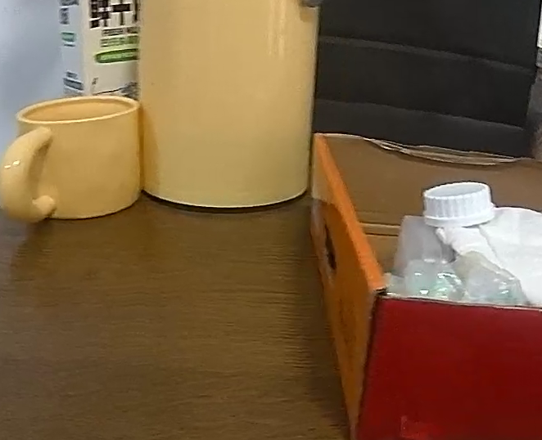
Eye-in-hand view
Please report the distance between the lens and the yellow thermos jug at (231, 36). Use m. 0.424 m.
How far is the milk carton at (100, 18) from where the picture was taken in m? 0.498 m.
Find the depth of the yellow mug at (75, 155). Use m. 0.427 m.
Which is closer to where the photo was taken from, point (88, 60) or point (136, 433)? Point (136, 433).
what's the real distance the yellow thermos jug at (231, 36) to the yellow mug at (75, 155)
Use m. 0.139 m.
From the viewpoint of this shot, is point (0, 389) under 0.13 m away? Yes or no? No.
Let me check the distance from point (136, 433) to the milk carton at (100, 18). Use m. 0.384 m.
